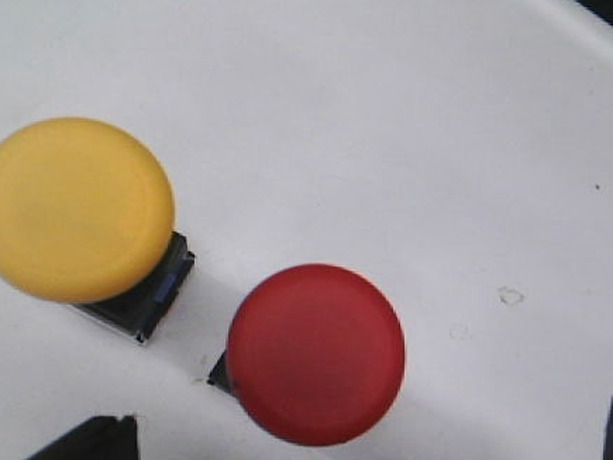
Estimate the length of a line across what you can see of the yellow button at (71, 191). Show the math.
Actual size: about 3.7 cm
Endpoints: (71, 119), (71, 301)
Apparent size = 301 - 119 = 182 px
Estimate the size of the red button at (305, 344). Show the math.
Actual size: about 3.8 cm
Endpoints: (252, 291), (379, 418)
Apparent size = sqrt((379 - 252)^2 + (418 - 291)^2) = 180 px
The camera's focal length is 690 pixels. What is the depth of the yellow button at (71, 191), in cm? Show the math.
Depth = focal length * actual size / apparent size = 690 * 3.7 / 182 = 14.0 cm
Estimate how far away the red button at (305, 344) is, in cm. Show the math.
Depth = focal length * actual size / apparent size = 690 * 3.8 / 180 = 14.6 cm
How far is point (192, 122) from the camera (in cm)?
22.5
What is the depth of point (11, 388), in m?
0.198
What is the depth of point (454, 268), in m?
0.236
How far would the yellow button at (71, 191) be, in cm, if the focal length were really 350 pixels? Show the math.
Depth = focal length * actual size / apparent size = 350 * 3.7 / 182 = 7.1 cm
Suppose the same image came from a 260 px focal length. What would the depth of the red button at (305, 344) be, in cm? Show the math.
Depth = focal length * actual size / apparent size = 260 * 3.8 / 180 = 5.5 cm
